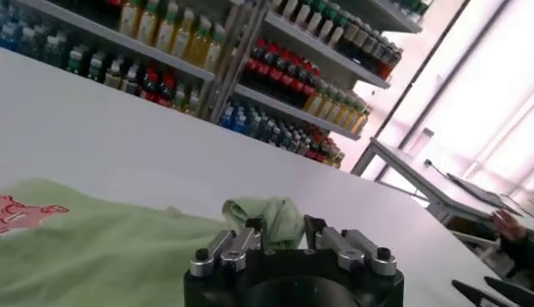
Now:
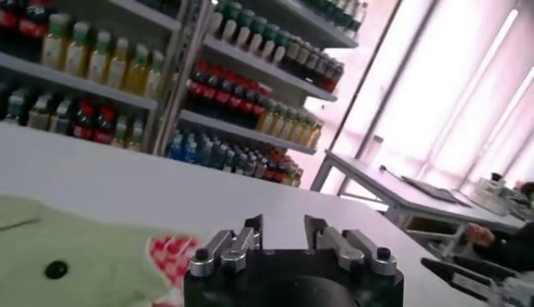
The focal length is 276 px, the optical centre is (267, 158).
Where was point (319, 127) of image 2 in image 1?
[366, 113]
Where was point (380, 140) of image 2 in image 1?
[430, 134]
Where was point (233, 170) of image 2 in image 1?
[277, 145]
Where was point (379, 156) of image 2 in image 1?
[425, 149]
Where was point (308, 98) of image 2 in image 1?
[358, 82]
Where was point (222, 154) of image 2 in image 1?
[268, 130]
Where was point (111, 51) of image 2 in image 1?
[178, 21]
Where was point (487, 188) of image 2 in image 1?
out of view
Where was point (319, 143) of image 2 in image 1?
[365, 129]
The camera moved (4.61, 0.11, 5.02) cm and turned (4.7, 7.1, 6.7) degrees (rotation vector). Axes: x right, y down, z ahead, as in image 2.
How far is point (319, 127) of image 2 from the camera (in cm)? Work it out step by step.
In image 1: (366, 113)
Lens distortion: small
Without the rotation = (366, 113) rotated by (-4.7, -7.1, -6.7) degrees = (324, 128)
Shift in x = 324 - 319 = 5 px, too small to triangulate
Depth ≈ 170.7 cm
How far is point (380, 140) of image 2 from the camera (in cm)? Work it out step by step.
In image 1: (430, 134)
Lens distortion: small
Without the rotation = (430, 134) rotated by (-4.7, -7.1, -6.7) degrees = (384, 142)
Shift in x = 384 - 380 = 4 px, too small to triangulate
Depth ≈ 164.0 cm
